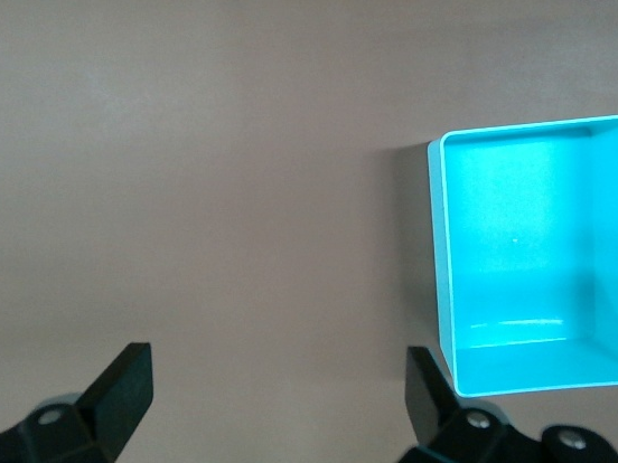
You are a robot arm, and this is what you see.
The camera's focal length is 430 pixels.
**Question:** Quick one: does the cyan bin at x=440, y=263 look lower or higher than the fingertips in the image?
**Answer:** higher

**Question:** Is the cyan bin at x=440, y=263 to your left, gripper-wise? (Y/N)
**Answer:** N

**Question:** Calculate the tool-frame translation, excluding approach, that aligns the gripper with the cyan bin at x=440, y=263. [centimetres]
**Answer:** right by 18.0 cm; down by 7.2 cm

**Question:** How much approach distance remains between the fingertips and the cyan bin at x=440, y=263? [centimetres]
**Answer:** 38.5 cm

